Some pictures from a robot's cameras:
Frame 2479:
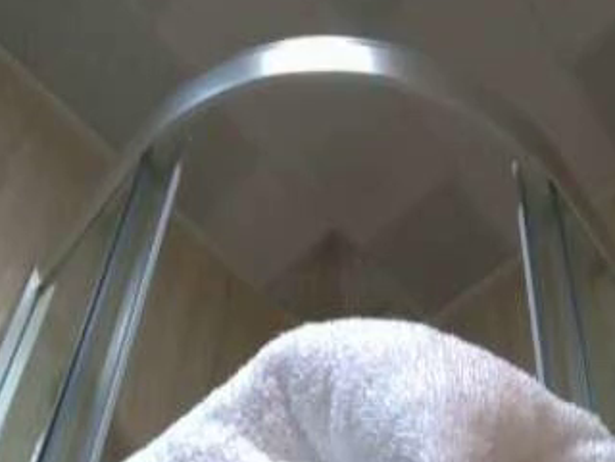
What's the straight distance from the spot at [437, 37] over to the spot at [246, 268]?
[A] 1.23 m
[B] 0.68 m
B
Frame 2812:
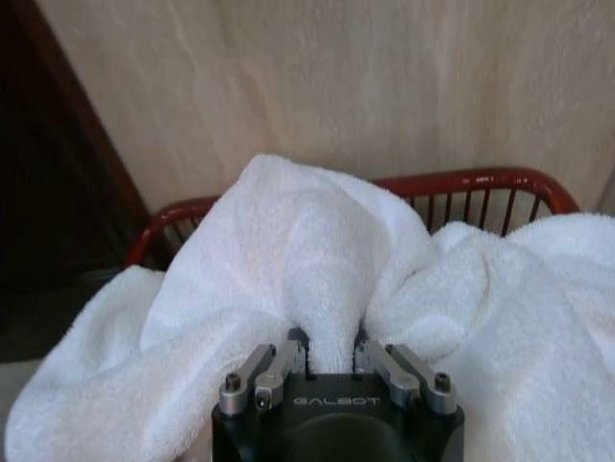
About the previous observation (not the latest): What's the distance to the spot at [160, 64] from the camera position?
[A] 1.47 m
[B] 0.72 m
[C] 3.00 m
A
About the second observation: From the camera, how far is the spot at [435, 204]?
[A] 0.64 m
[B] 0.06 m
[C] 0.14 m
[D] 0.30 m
D
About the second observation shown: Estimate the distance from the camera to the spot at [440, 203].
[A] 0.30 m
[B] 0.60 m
A
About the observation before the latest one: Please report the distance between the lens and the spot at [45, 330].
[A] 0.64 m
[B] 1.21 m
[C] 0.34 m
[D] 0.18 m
B
